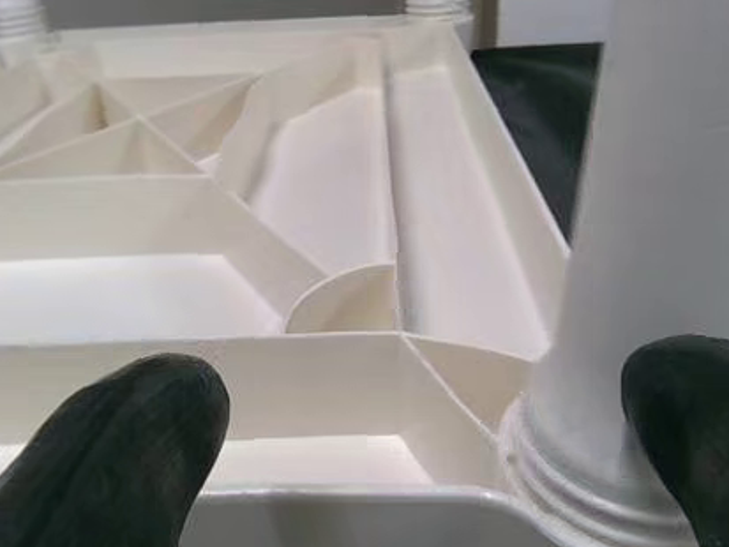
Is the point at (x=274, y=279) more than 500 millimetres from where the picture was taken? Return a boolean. False
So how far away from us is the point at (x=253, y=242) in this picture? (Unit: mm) 245 millimetres
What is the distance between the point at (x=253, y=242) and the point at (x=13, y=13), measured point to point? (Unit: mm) 339 millimetres
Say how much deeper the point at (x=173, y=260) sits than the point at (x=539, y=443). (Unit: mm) 135 millimetres
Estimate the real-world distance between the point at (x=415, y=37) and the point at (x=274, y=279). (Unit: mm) 303 millimetres
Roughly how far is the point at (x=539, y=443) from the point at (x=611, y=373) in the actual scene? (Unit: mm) 20 millimetres
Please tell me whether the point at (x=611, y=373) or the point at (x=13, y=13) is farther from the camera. The point at (x=13, y=13)
